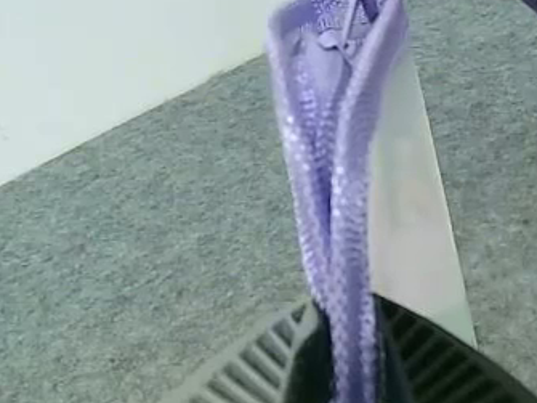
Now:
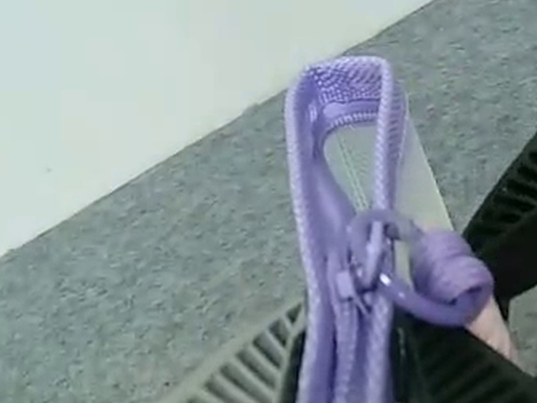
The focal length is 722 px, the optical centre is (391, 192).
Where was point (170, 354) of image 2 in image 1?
[117, 328]
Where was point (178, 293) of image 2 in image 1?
[129, 265]
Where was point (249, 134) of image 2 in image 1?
[212, 102]
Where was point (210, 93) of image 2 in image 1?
[174, 58]
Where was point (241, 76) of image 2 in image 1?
[207, 41]
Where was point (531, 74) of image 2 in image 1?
[507, 61]
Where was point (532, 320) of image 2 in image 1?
[497, 313]
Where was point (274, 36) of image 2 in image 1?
[245, 2]
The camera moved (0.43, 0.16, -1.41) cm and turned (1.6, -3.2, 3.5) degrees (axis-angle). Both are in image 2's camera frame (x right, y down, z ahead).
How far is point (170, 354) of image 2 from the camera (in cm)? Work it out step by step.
In image 1: (117, 328)
Lens distortion: small
With the camera's turn undone = (117, 328) rotated by (-1.6, 3.2, -3.5) degrees = (170, 361)
Parallax in y = 361 - 354 = 7 px, too small to triangulate
Estimated depth ~ 40.6 cm
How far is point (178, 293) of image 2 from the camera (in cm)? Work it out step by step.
In image 1: (129, 265)
Lens distortion: small
With the camera's turn undone = (129, 265) rotated by (-1.6, 3.2, -3.5) degrees = (178, 298)
Parallax in y = 298 - 293 = 5 px, too small to triangulate
Estimated depth ~ 44.5 cm
